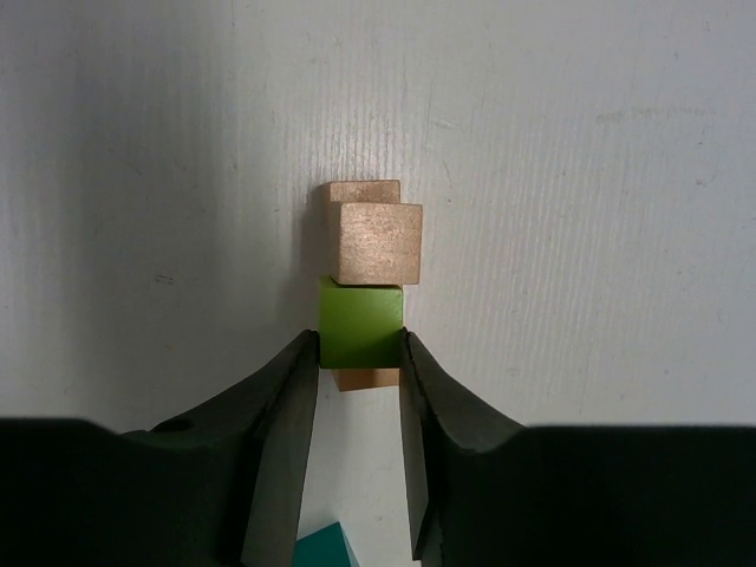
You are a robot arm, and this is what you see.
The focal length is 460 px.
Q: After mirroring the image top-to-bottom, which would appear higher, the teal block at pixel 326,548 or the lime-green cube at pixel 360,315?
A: the teal block
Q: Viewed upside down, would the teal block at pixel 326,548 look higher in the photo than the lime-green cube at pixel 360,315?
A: yes
